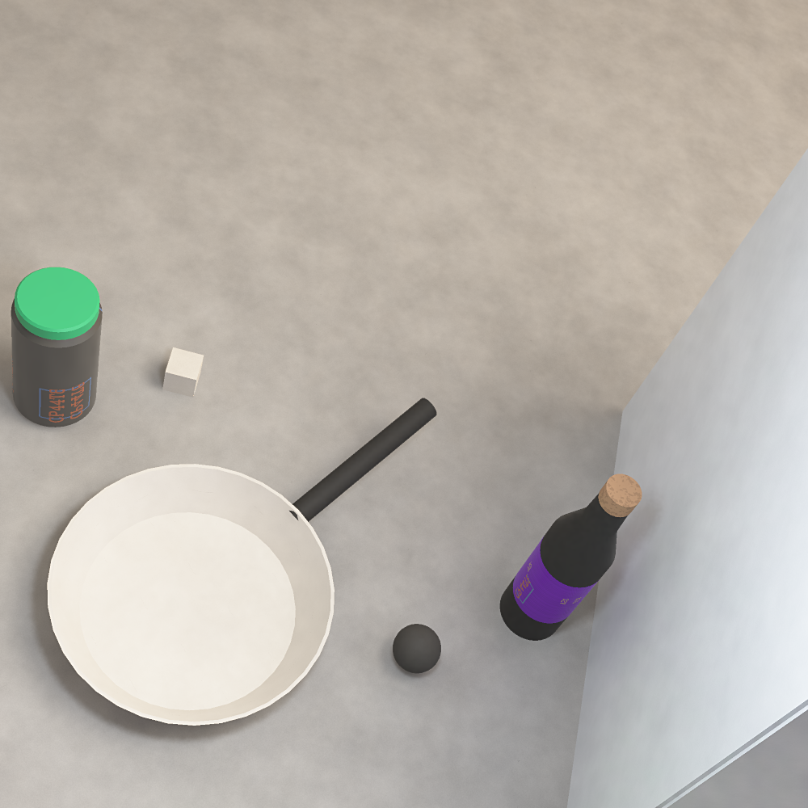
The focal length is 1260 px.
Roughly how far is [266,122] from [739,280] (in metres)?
0.61

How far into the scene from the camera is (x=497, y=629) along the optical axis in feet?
3.80

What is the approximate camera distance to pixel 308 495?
113.3cm

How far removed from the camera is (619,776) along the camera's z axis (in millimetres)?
974

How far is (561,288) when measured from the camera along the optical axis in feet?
4.63

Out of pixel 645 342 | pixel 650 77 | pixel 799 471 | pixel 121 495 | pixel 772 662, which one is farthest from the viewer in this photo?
pixel 650 77

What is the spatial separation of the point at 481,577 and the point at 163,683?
1.029 ft

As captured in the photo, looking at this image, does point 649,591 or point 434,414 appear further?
point 434,414

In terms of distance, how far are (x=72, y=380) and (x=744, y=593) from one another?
0.60 meters

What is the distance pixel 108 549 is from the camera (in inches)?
43.44

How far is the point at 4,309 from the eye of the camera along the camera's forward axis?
3.998 ft

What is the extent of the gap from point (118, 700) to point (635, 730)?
1.332 ft

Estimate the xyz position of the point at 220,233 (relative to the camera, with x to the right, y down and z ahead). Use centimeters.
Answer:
(-19.6, -18.2, 133.6)

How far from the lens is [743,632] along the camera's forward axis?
827mm

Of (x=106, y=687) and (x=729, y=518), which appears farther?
(x=106, y=687)

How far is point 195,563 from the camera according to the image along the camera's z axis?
3.661 ft

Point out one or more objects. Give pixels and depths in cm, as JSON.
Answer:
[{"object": "ball", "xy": [416, 648], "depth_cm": 108.2}, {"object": "block", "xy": [183, 372], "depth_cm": 119.2}]

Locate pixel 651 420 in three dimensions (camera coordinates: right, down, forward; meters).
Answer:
(0.239, 0.016, 1.213)
